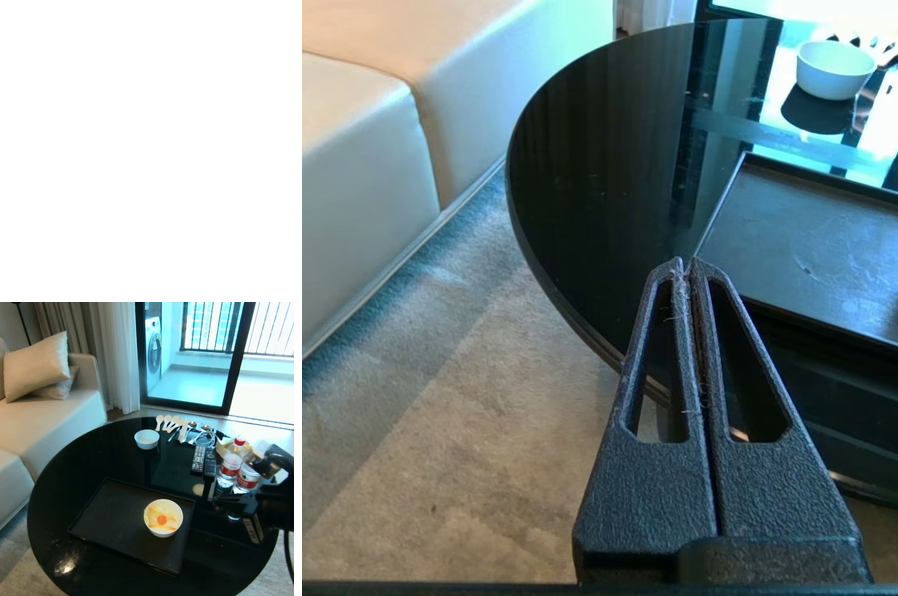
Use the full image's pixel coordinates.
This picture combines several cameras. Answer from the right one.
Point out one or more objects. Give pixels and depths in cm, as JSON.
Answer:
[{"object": "tray", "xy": [838, 265], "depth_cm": 53.4}]

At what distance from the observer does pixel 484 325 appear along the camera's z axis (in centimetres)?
106.3

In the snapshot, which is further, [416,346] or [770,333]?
[416,346]

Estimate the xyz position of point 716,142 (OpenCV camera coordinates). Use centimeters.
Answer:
(15.3, -20.3, 70.1)

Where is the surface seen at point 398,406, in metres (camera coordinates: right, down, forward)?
(-0.341, 0.185, 0.942)

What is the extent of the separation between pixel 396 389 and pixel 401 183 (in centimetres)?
35.4

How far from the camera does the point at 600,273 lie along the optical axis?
0.52m

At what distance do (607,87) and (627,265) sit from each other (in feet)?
1.23

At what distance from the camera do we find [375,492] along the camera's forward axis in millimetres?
835

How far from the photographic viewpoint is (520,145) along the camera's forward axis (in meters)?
0.67

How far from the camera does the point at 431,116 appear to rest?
3.110 feet

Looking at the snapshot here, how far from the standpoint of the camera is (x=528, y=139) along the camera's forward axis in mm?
681

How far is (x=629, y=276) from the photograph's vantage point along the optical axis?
1.704ft

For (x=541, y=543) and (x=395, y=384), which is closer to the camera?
(x=541, y=543)

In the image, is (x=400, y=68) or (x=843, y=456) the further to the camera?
(x=400, y=68)

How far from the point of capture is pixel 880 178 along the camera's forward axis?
66.1 cm

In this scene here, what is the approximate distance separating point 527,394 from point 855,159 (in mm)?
638

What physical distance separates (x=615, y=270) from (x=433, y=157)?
60.9 cm
